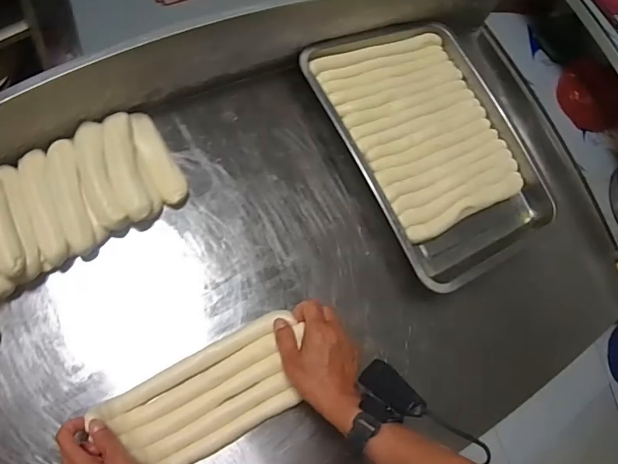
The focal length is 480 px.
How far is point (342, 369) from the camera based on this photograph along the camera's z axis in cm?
49.7

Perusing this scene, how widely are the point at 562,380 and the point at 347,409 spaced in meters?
1.569

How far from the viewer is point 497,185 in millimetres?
699

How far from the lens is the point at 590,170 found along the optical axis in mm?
1652

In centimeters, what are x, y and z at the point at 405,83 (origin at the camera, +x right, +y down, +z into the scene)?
(14.8, -23.0, 70.3)

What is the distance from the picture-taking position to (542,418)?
1663 mm

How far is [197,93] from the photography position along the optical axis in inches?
24.63

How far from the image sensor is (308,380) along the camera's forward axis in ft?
1.587

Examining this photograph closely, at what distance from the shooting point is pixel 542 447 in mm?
1662

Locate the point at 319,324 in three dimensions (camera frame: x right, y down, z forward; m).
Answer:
(0.011, 0.102, 0.521)

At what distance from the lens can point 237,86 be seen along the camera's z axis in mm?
648

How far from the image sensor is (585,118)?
171.8cm

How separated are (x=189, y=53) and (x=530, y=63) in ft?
5.474

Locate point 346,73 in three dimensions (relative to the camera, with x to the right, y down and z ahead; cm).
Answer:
(5.5, -23.3, 67.8)
